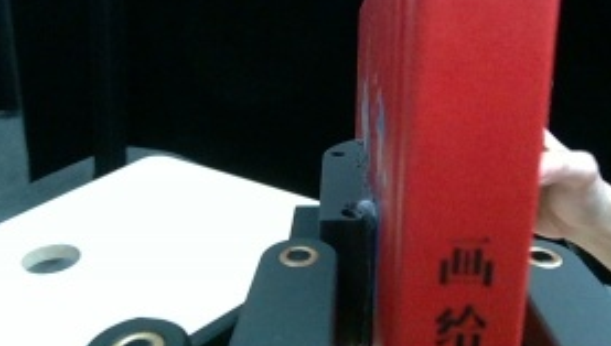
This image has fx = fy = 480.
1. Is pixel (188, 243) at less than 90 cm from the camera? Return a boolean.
true
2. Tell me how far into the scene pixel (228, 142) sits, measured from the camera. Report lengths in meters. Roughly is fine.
1.68 m
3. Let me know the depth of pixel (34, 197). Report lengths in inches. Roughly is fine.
70 in
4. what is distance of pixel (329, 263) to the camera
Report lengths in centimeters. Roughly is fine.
7 cm
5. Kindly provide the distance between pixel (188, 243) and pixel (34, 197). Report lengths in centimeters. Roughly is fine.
152 cm
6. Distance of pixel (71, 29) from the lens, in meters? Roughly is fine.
1.49 m
